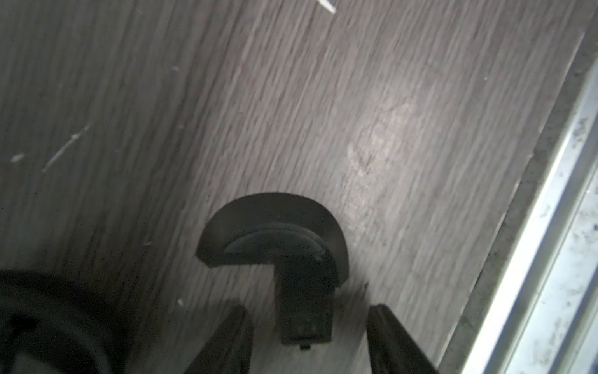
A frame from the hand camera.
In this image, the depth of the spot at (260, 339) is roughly 100 millimeters.
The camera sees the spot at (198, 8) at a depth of 81 millimeters.
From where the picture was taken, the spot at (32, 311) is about 73 millimeters away.
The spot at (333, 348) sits 104 millimeters from the camera.
